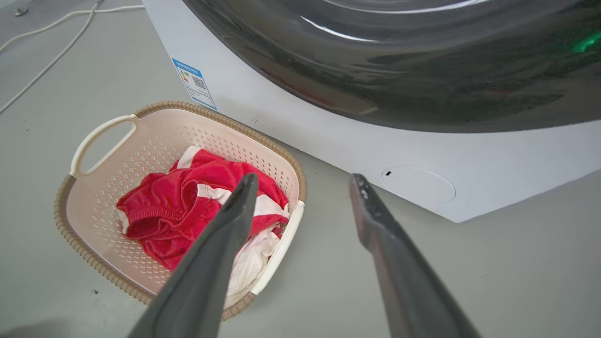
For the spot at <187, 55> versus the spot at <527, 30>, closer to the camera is the spot at <527, 30>.
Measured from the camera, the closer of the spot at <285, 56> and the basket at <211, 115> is the spot at <285, 56>.
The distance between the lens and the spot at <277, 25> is 23 cm.
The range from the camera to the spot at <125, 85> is 60 cm.
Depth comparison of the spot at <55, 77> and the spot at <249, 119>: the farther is the spot at <55, 77>.
